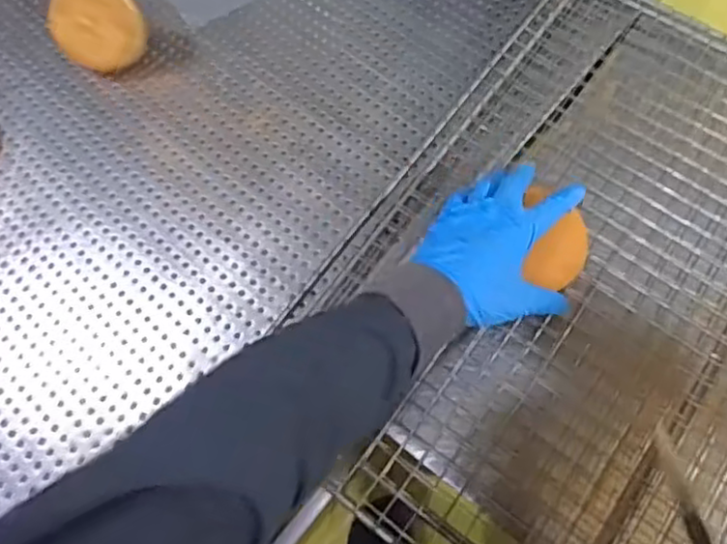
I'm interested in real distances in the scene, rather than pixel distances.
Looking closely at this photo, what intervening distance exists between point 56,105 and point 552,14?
0.55 m

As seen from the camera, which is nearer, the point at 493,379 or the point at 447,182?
the point at 493,379

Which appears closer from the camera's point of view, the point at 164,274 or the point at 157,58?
the point at 164,274

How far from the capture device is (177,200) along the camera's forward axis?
0.71 metres

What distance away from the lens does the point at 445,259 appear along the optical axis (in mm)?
527

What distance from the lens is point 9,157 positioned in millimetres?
757

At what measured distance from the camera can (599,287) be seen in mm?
582

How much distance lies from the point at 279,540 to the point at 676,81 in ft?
3.11

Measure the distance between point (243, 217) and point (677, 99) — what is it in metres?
0.45

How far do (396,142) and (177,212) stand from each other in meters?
0.23

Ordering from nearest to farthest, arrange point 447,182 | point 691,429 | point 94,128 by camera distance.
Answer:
point 691,429 < point 447,182 < point 94,128

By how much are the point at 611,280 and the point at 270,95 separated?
39.9 cm

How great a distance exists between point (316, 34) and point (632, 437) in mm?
519

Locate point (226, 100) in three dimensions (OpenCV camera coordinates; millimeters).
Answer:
(-146, -187, 732)

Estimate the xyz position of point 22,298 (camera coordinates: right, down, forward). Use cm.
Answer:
(-32.2, 1.9, 69.8)

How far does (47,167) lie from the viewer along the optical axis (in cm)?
75.1

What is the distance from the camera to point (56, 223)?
723mm

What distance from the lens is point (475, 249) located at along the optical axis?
53.5 cm

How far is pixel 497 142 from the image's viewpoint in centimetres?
64.7

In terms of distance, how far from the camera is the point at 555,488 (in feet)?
1.80

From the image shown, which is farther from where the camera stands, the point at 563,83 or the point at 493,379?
the point at 563,83

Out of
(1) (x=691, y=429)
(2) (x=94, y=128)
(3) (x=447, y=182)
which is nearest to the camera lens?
(1) (x=691, y=429)

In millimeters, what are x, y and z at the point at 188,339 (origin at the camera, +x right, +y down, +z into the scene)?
(-158, 57, 659)
